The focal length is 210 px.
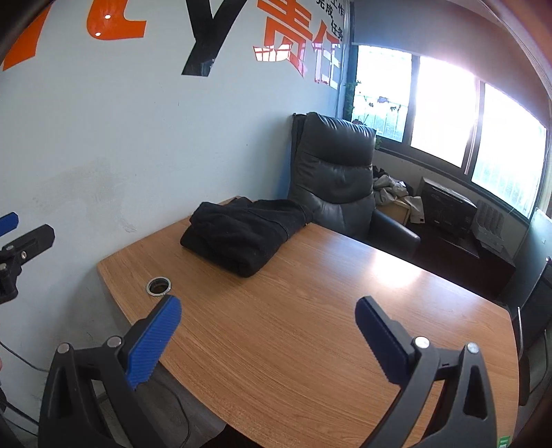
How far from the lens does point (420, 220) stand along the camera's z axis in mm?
1340

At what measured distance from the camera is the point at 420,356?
0.05 m

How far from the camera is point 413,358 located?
5.6 cm

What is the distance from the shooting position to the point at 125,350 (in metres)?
0.06

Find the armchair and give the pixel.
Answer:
(336, 179)

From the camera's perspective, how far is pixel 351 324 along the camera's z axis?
0.47 metres

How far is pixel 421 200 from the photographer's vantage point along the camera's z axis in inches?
51.85
